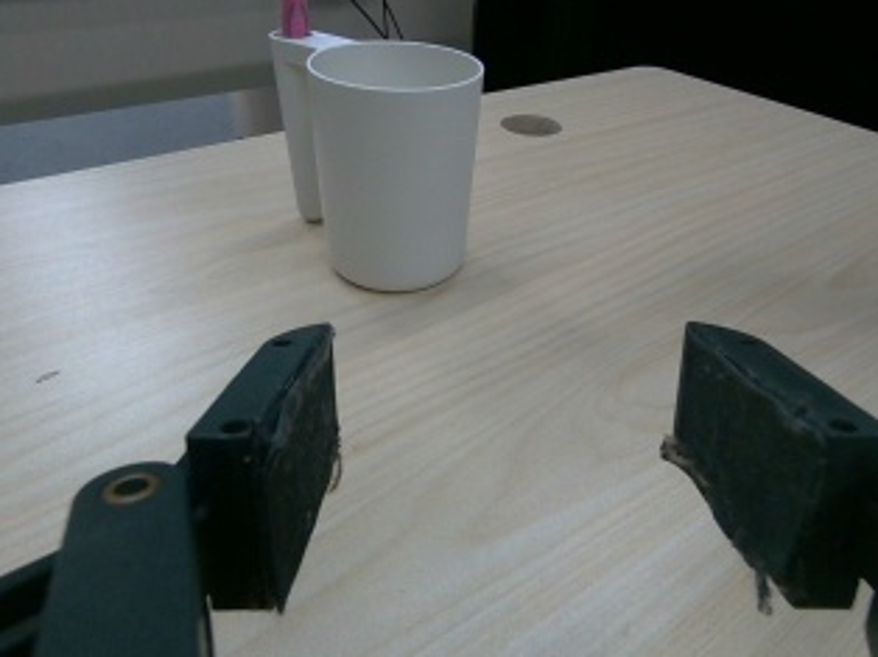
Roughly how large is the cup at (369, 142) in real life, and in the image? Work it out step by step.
Real span ≈ 11.4 cm
Edge pixels: (359, 282), (378, 40)
Span in the image = √((378 - 359)² + (282 - 40)²) = 243 px
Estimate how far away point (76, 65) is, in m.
1.314
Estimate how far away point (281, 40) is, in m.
0.280
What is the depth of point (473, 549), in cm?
18.3
